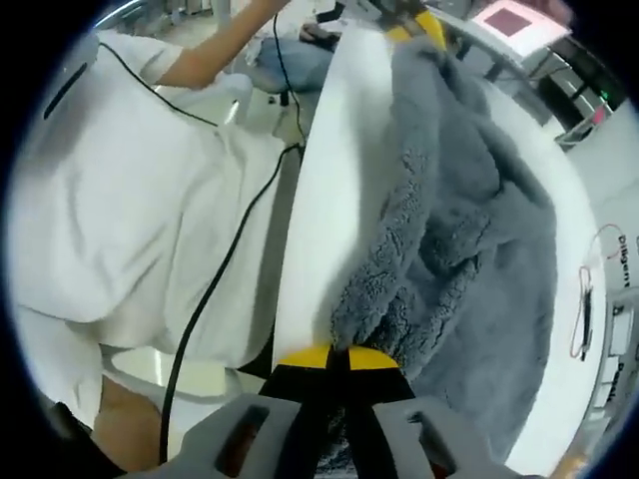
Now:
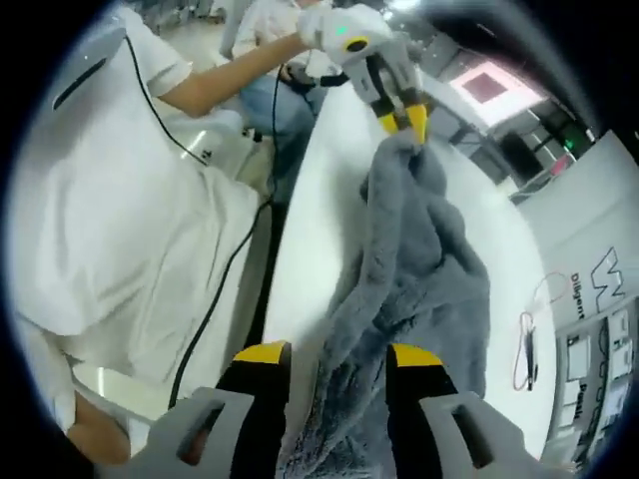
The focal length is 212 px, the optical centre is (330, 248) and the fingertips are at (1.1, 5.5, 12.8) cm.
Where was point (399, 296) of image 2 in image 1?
[457, 228]
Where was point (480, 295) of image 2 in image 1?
[549, 233]
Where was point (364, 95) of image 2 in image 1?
[367, 16]
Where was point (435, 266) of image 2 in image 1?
[495, 193]
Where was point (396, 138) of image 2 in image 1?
[413, 42]
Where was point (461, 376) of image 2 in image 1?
[526, 335]
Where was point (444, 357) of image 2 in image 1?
[511, 309]
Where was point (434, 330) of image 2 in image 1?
[500, 275]
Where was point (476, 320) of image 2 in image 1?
[545, 265]
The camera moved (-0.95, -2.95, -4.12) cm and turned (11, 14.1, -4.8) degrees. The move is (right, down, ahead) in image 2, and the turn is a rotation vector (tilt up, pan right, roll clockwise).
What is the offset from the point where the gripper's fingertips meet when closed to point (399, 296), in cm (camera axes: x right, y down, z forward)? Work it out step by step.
Match in image 1: (457, 228)
Lens distortion: too large to triangulate
Estimated depth ~ 19.0 cm
Right of the camera ~ 6.5 cm
Down from the camera ~ 4.6 cm
From the fingertips = (right, down, depth) - fingertips = (6.5, 4.6, 19.0) - (1.1, 5.5, 12.8) = (5.4, -0.9, 6.2) cm
Between the fingers? no
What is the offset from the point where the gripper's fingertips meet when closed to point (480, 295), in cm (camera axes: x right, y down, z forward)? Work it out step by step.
Match in image 1: (549, 233)
Lens distortion: too large to triangulate
Estimated depth ~ 21.6 cm
Right of the camera ~ 19.1 cm
Down from the camera ~ 6.0 cm
From the fingertips = (right, down, depth) - fingertips = (19.1, 6.0, 21.6) - (1.1, 5.5, 12.8) = (18.0, 0.5, 8.8) cm
Between the fingers? no
